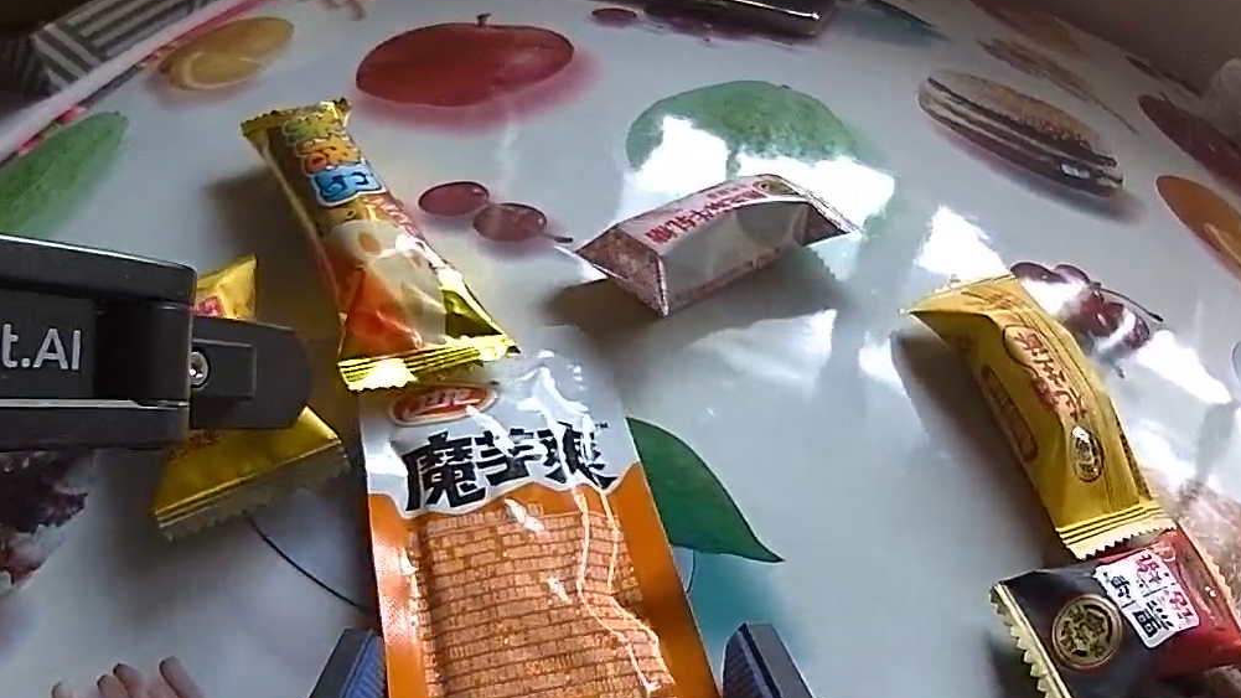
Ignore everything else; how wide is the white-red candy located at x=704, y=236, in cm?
Maybe 2.4 cm.
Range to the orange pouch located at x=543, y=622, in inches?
Estimated at 4.8 in.
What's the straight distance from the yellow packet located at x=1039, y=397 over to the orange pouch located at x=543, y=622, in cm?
It comes to 11.2 cm.
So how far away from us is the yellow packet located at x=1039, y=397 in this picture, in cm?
Somewhere near 13.7 cm.
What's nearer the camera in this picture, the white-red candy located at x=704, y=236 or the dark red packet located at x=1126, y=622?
The dark red packet is closer to the camera.
